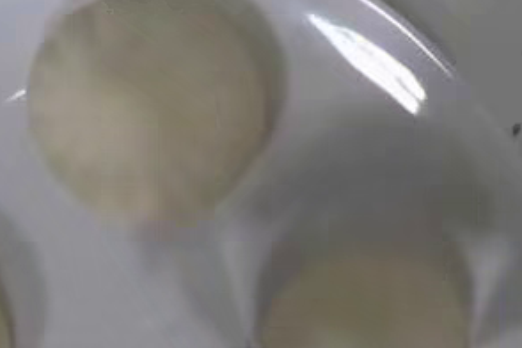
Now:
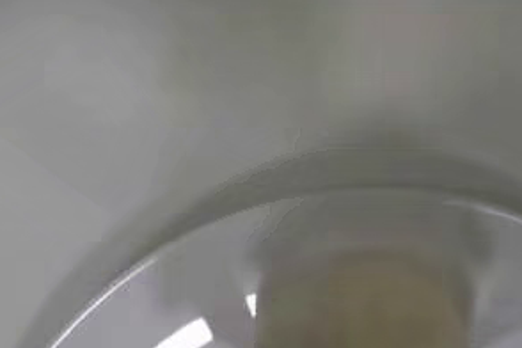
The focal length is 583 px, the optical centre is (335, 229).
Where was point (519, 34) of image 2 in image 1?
out of view
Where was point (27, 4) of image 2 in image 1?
out of view
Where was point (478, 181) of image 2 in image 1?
out of view
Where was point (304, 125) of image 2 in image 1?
out of view
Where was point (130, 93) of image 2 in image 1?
out of view
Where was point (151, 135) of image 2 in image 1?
out of view
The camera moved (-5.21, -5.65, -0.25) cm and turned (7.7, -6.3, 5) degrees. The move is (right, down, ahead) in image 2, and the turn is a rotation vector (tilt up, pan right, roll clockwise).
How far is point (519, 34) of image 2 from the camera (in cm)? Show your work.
In image 1: out of view, so can't triangulate
Estimated depth ≈ 25.1 cm
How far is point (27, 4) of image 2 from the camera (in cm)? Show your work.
In image 1: out of view, so can't triangulate
Estimated depth ≈ 25.3 cm
